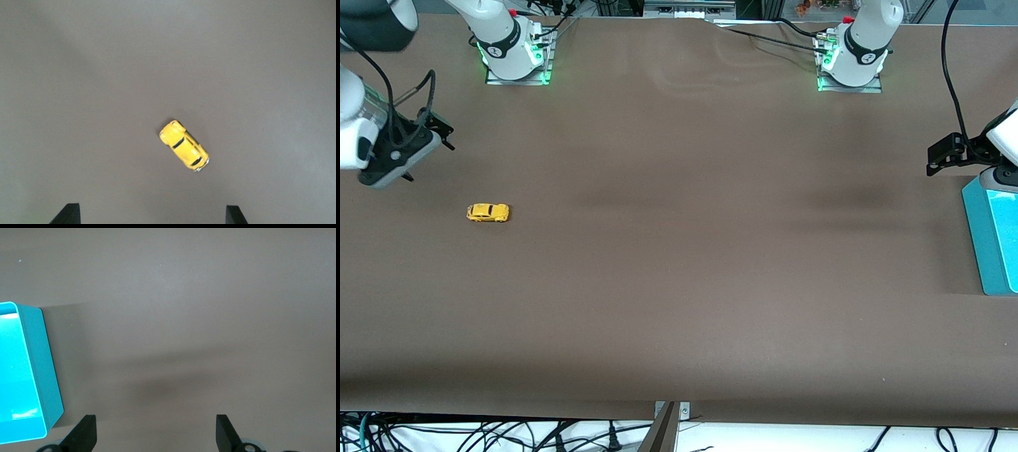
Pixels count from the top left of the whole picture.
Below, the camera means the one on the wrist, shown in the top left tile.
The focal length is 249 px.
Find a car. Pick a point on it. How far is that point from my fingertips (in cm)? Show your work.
Where the fingertips would meet: at (155, 210), depth ≈ 16.4 cm
Car: at (183, 144), depth ≈ 46.0 cm
Forward = object depth − fingertip depth = 46.0 − 16.4 = 29.6 cm
Right of the fingertips ≈ 3.3 cm
Down from the fingertips ≈ -1.4 cm
Distance = √(forward² + right² + down²) = √(29.6² + 3.3² + (-1.4)²) = 29.8 cm
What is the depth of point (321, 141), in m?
0.480
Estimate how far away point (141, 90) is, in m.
0.482
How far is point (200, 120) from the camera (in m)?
0.486
